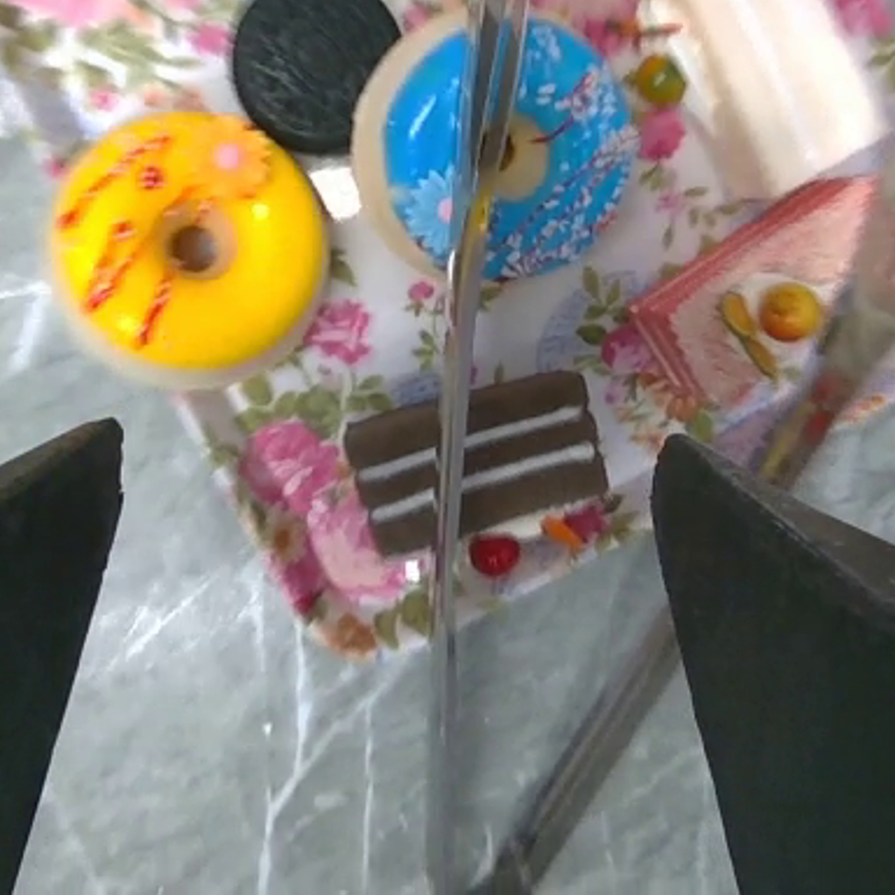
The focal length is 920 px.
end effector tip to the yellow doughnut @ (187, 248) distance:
11 cm
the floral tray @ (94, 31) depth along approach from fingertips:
14 cm
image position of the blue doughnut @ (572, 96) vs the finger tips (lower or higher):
higher
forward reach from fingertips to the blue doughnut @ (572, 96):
10 cm
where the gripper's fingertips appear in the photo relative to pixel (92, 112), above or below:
below
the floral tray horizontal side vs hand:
left
